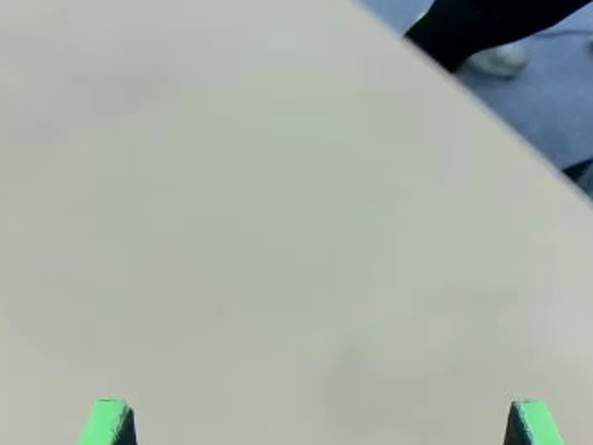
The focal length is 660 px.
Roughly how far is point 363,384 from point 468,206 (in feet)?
0.55

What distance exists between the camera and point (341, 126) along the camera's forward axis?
508 millimetres

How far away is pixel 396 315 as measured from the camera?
0.47 m

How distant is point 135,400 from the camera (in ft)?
1.37

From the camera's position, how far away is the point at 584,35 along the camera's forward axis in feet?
5.94

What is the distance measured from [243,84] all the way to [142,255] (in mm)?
154

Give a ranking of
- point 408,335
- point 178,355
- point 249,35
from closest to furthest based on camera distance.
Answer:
point 178,355
point 408,335
point 249,35

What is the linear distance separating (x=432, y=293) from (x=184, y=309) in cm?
18.4

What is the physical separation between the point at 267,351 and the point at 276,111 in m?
0.18

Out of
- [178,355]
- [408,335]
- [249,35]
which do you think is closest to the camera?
[178,355]

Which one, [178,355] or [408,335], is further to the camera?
[408,335]

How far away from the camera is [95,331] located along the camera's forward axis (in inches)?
16.69

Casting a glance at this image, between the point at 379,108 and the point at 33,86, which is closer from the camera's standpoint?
the point at 33,86

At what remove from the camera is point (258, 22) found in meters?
0.52

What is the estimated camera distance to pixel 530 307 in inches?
19.69

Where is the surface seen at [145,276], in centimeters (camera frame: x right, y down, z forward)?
(-10.3, 3.7, 44.2)

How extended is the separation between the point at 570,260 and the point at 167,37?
377 mm

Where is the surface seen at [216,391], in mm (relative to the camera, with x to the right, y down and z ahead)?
(-54, 113, 430)

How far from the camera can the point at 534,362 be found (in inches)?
19.22

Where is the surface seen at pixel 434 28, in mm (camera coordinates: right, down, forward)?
(289, -410, 1327)

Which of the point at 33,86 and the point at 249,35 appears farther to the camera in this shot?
the point at 249,35

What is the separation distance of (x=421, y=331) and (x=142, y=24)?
320 mm

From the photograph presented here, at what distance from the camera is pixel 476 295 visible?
0.49 m
